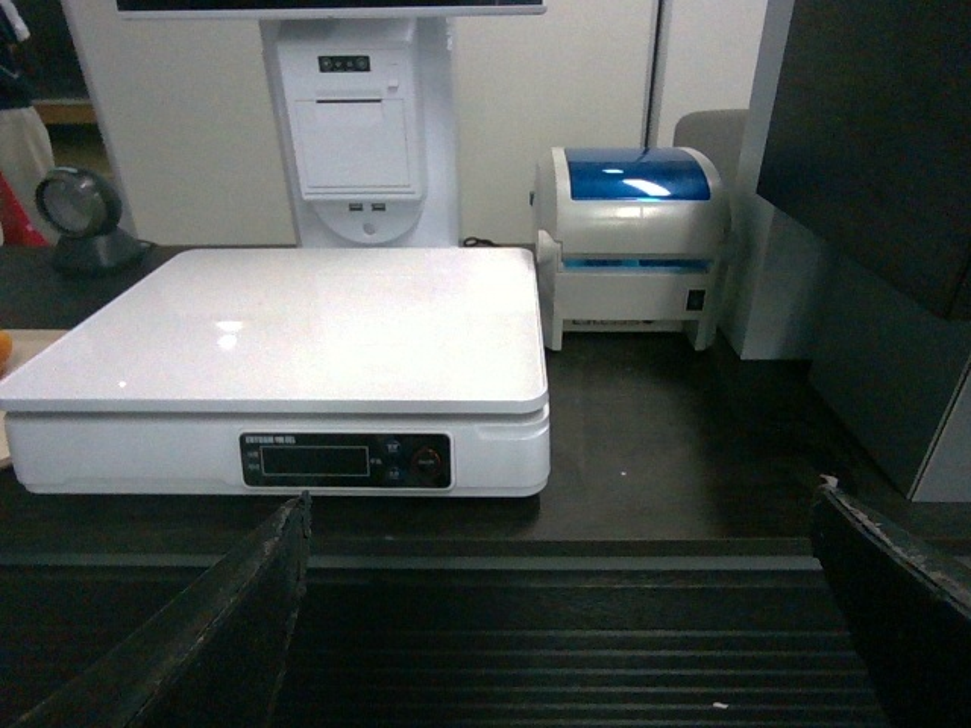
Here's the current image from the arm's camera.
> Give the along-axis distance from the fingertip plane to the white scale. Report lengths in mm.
235 mm
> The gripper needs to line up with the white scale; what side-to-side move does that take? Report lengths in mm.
left: 58 mm
